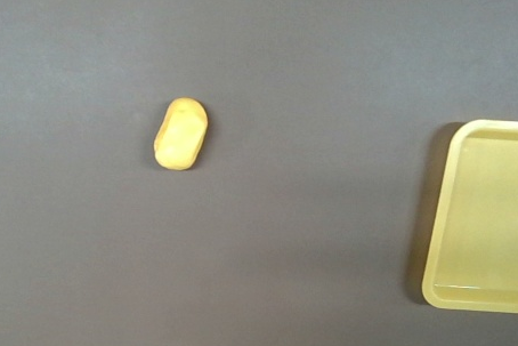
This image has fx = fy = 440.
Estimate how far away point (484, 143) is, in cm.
59.4
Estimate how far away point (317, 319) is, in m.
0.661
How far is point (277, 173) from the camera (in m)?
0.612
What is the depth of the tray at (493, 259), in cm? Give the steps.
Physical size ~ 26.3 cm
Edges: (490, 310), (501, 122)
Size in the image = sqrt((501 - 490)**2 + (310 - 122)**2) = 188 px
Distance = focal length * physical size / size in the image = 440 * 26.3 / 188 = 61.6 cm
